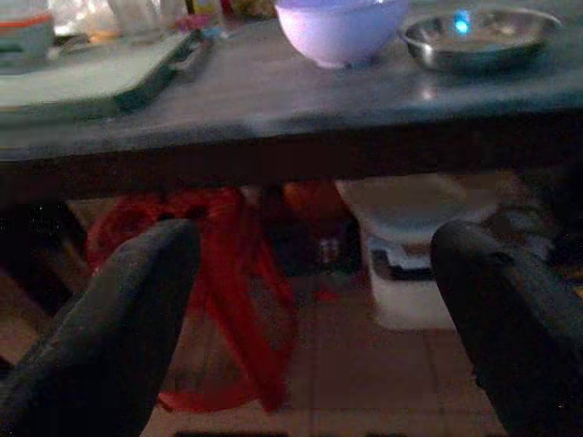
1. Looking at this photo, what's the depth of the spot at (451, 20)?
Looks like 39.8 centimetres.
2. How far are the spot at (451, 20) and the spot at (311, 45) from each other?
16.1 centimetres
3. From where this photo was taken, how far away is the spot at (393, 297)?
Depth: 90.0 centimetres.
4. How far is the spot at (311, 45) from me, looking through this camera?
Depth: 37.6 centimetres.
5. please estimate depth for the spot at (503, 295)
It's 7.0 centimetres away.
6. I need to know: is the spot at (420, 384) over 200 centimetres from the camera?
no
